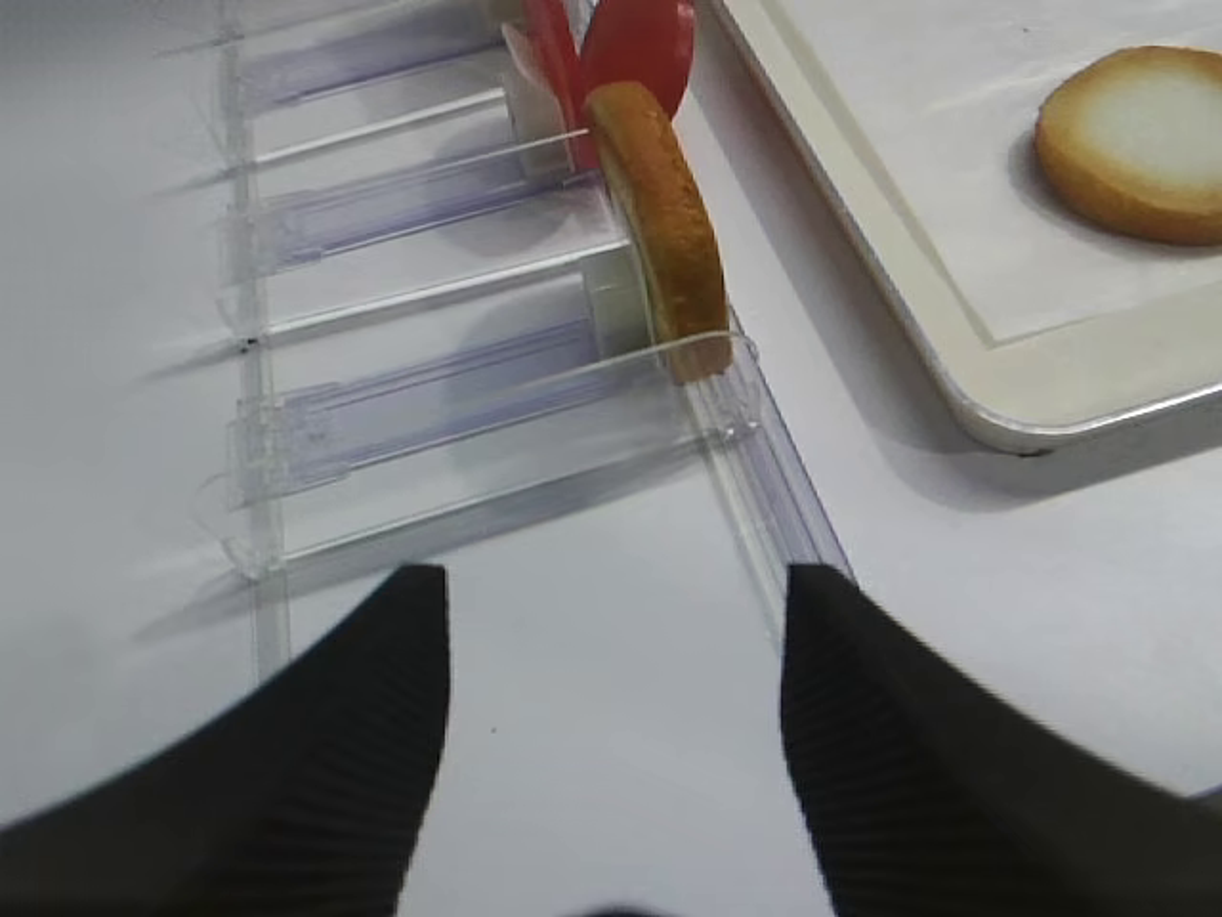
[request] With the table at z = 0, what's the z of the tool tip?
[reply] 16.1cm
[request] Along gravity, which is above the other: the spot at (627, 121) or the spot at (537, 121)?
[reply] the spot at (627, 121)
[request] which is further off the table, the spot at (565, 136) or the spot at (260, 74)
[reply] the spot at (565, 136)
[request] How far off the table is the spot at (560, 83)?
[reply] 5.6cm
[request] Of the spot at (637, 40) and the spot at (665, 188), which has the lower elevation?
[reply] the spot at (637, 40)
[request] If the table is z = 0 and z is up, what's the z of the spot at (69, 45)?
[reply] 0.0cm
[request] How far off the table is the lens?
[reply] 27.7cm
